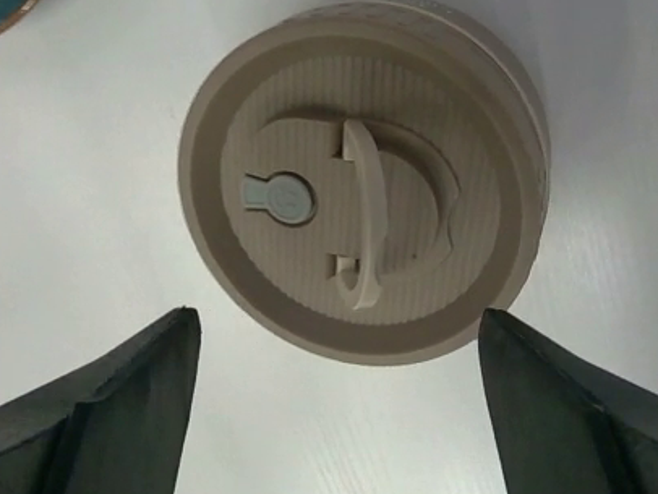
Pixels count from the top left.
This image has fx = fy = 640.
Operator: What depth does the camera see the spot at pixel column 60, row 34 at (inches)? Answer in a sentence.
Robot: Measured from the camera, the spot at pixel column 60, row 34 is 11.1 inches away.
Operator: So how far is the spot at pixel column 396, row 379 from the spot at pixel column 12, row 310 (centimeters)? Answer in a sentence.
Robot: Going straight from the spot at pixel column 396, row 379 to the spot at pixel column 12, row 310 covers 23.6 centimeters.
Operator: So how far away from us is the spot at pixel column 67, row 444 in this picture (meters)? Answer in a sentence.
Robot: The distance between the lens and the spot at pixel column 67, row 444 is 0.081 meters.
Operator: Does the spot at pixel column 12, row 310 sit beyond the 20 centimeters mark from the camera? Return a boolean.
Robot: True
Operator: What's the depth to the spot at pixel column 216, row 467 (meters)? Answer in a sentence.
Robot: Relative to the camera, the spot at pixel column 216, row 467 sits at a depth of 0.372 meters.
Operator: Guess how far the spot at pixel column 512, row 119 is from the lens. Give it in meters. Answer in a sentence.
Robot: The distance from the camera to the spot at pixel column 512, row 119 is 0.171 meters.
